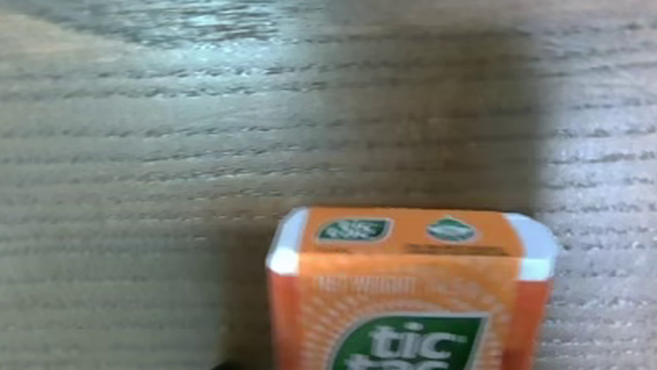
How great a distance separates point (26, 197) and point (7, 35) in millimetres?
24

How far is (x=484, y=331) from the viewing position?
6.8 cm

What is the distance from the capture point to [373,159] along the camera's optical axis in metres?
0.079

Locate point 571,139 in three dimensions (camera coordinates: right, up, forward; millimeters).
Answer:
(36, 7, 76)

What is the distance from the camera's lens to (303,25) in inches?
2.88

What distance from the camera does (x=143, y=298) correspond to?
91 mm

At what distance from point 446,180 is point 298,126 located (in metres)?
0.024

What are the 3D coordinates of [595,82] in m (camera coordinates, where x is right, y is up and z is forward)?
(0.038, 0.014, 0.073)

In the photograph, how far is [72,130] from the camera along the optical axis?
81mm

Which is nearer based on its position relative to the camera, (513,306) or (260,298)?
(513,306)

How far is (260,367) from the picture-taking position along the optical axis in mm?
94

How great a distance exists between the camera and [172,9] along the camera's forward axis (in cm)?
7.4

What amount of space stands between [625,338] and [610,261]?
0.052 feet

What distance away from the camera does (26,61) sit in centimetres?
7.8

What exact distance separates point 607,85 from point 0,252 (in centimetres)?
9.8

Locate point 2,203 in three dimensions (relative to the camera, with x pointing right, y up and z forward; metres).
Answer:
(-0.051, -0.003, 0.086)

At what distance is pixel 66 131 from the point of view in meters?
0.081
